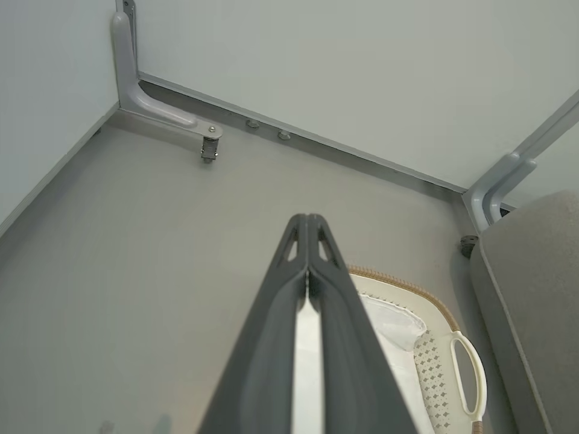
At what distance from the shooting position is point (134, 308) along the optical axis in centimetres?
45.4

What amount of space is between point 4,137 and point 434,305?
0.62 meters

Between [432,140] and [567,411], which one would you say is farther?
[432,140]

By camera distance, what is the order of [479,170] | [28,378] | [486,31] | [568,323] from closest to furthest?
[28,378], [568,323], [486,31], [479,170]

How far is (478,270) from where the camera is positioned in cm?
63.3

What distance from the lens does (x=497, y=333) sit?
55.5 cm

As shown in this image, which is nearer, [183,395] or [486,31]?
[183,395]

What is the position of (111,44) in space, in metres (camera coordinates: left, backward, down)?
(0.303, -0.490, -0.295)

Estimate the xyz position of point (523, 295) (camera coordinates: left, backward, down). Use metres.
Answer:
(-0.423, -0.510, 0.143)

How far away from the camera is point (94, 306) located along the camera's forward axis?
43.9 cm

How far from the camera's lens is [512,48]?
21.51 inches

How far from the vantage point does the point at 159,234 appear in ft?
1.76

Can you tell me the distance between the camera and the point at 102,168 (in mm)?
581

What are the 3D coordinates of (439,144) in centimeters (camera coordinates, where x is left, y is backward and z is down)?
(-38.7, -73.2, -18.6)

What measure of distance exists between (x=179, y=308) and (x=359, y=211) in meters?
0.47

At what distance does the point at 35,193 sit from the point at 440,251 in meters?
0.84

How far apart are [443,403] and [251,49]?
2.336ft

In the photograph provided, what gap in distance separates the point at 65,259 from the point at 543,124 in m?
1.02

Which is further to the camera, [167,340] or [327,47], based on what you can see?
[327,47]

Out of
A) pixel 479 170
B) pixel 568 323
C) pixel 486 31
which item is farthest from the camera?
pixel 479 170

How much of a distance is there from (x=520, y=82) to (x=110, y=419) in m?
0.93

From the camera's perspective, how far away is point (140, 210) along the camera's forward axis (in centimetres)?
55.4

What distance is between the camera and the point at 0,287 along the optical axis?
41.1 cm
